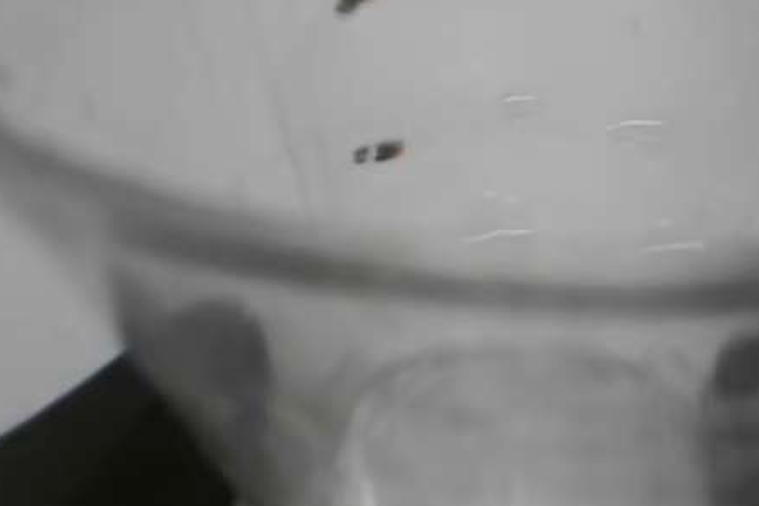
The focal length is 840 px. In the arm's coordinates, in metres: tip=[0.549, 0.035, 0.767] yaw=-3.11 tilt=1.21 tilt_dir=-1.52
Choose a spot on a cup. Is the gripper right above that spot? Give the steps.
Cup: at (497, 132)
Where the gripper would land: (497, 405)
Gap right in the picture ≈ 0.002 m
Gap up in the picture ≈ 0.058 m
Picture right, in the arm's axes = (cos(yaw), sin(yaw)) = (cos(-3.11), sin(-3.11)) = (-1.000, -0.032)
Picture up, in the arm's axes = (-sin(yaw), cos(yaw)) = (0.032, -1.000)
Move = gap right × picture right + gap up × picture up = 0.002 × (-1.000, -0.032) + 0.058 × (0.032, -1.000) = (0.000, -0.058) m
New position = tip + move = (0.549, 0.035) + (0.000, -0.058) = (0.549, -0.023) m
Distance to move = √(0.000² + (-0.058)²) = 0.058 m
Lined up (within 0.02 m)? 0.058 ≥ 0.02, so no
